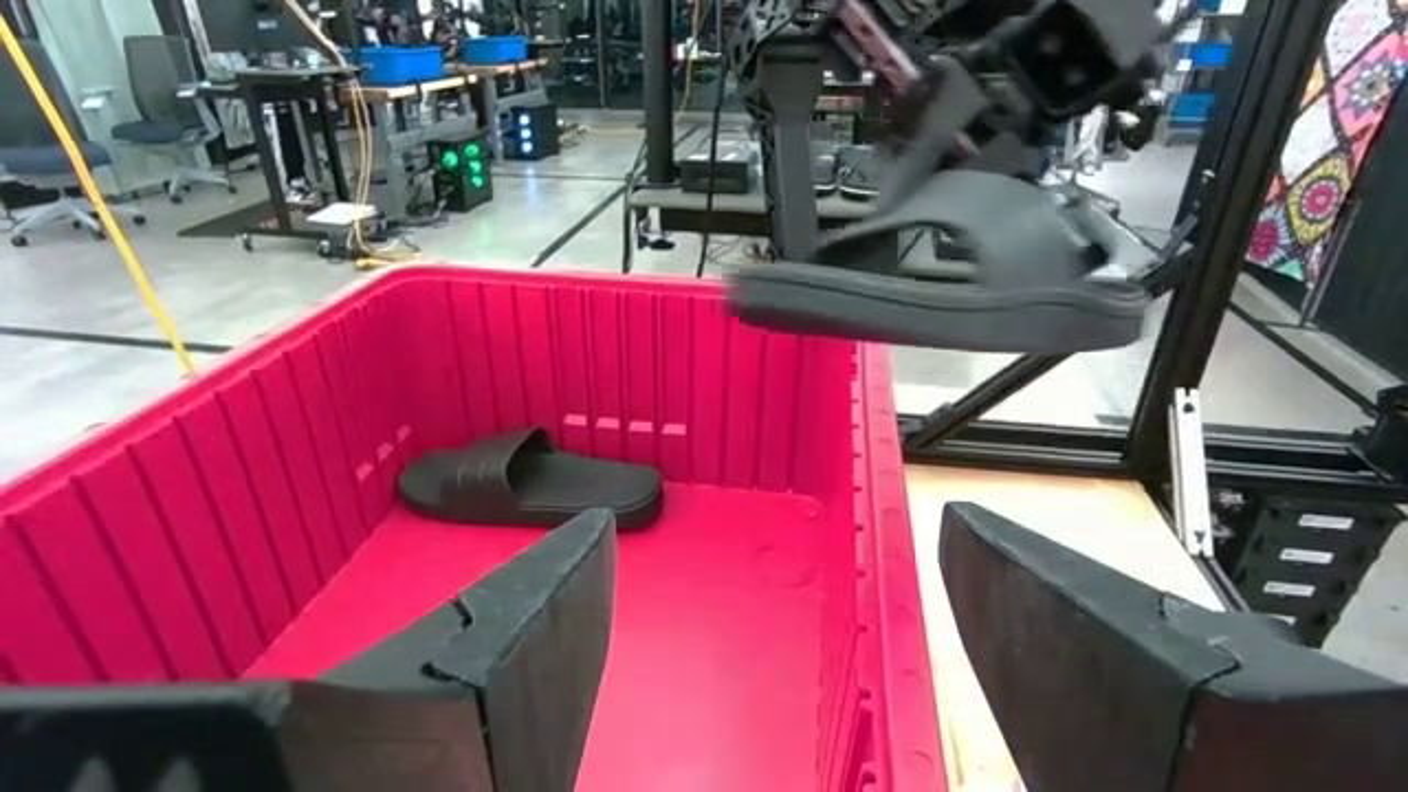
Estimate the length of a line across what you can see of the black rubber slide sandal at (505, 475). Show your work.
Physical span ~ 23.4 cm
Endpoints: (403, 473), (661, 480)
Apparent span = sqrt((661 - 403)**2 + (480 - 473)**2) = 258 px
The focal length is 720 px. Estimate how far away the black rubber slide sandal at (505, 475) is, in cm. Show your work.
Depth = focal length * physical span / apparent span = 720 * 23.4 / 258 = 65.3 cm
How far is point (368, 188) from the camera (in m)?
4.30
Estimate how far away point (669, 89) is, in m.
1.14
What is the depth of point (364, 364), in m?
0.59
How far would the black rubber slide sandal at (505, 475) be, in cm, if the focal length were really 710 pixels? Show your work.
Depth = focal length * physical span / apparent span = 710 * 23.4 / 258 = 64.4 cm
